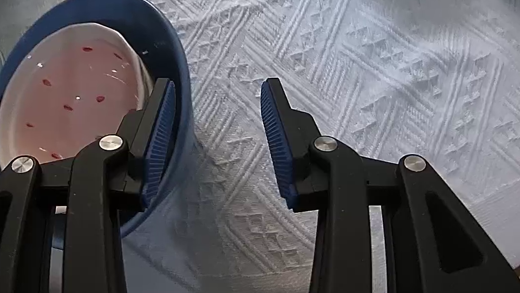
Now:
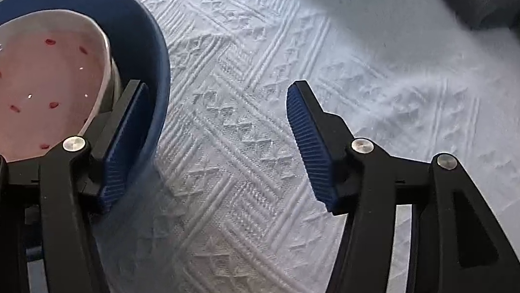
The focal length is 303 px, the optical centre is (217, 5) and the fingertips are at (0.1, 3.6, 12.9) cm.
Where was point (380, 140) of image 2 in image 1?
[396, 109]
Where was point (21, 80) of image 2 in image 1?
[69, 83]
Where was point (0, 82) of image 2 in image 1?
[51, 89]
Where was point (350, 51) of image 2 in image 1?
[373, 14]
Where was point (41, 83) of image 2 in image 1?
[86, 83]
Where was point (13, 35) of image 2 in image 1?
[50, 51]
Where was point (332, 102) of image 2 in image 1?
[354, 69]
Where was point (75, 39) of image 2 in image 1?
[106, 46]
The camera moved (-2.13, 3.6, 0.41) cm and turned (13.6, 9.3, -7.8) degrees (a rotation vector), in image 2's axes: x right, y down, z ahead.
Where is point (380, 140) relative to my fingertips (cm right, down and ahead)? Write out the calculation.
In image 1: (396, 109)
Lens distortion: noticeable, but triangulation still works here
Corrected for the turn = (396, 109) rotated by (-13.6, -9.3, 7.8) degrees = (331, 208)
Shift in y = 208 - 140 = 68 px
Pixels from centre = 208 - 5 = 203 px
Depth = (focal length * move down - pixels from centre * move ahead) / shift = (303 * 3.6 - 203 * 0.41) / 68 = (1090.8 - 83.23) / 68 = 1007.57 / 68 = 14.8 cm
Right of the camera ~ 9.6 cm
Down from the camera ~ 7.9 cm
From the fingertips = (right, down, depth) - fingertips = (9.6, 7.9, 14.8) - (0.1, 3.6, 12.9) = (9.5, 4.3, 1.9) cm
Would closing now pinch that exact spot? no
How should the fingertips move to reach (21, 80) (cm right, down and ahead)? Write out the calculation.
In image 1: (69, 83)
Lens distortion: noticeable, but triangulation still works here
Corrected for the turn = (69, 83) rotated by (-13.6, -9.3, 7.8) degrees = (-33, 150)
Shift in y = 150 - 80 = 70 px
Pixels from centre = 150 - 5 = 145 px
Depth = (focal length * move down - pixels from centre * move ahead) / shift = (303 * 3.6 - 145 * 0.41) / 70 = (1090.8 - 59.45) / 70 = 1031.35 / 70 = 14.7 cm
Right of the camera ~ -11.5 cm
Down from the camera ~ 4.4 cm
From the fingertips = (right, down, depth) - fingertips = (-11.5, 4.4, 14.7) - (0.1, 3.6, 12.9) = (-11.6, 0.8, 1.8) cm
Would closing now pinch that exact spot? no
